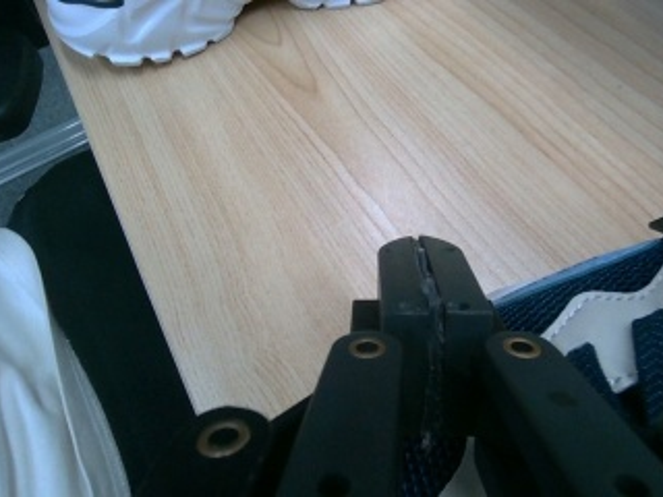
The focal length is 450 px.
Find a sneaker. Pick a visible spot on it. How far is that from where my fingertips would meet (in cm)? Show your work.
Where the fingertips would meet: pixel (413, 282), depth ≈ 11.2 cm
Sneaker: pixel (131, 32), depth ≈ 20.7 cm
Ahead = object depth − fingertip depth = 20.7 − 11.2 = 9.5 cm
Right of the fingertips ≈ -12.3 cm
Down from the fingertips ≈ -10.9 cm
Distance = √(ahead² + right² + down²) = √(9.5² + (-12.3)² + (-10.9)²) = 19.0 cm
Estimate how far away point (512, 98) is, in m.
0.19
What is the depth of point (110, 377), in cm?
22.4
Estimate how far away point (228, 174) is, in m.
0.19
